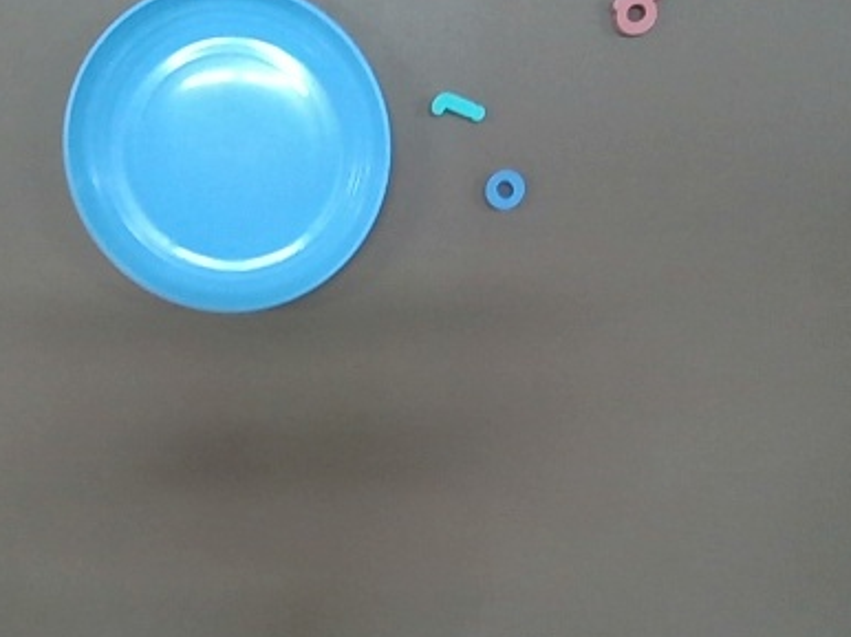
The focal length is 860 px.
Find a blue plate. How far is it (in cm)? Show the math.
Location: (228, 135)
Endpoints: (65, 146), (389, 146)
Apparent span = 389 - 65 = 324 px
True span ≈ 19.6 cm
Distance = focal length × true span / apparent span = 860 × 19.6 / 324 = 52.0 cm
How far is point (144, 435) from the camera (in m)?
0.582
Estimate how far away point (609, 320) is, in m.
0.565
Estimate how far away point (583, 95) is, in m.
0.530
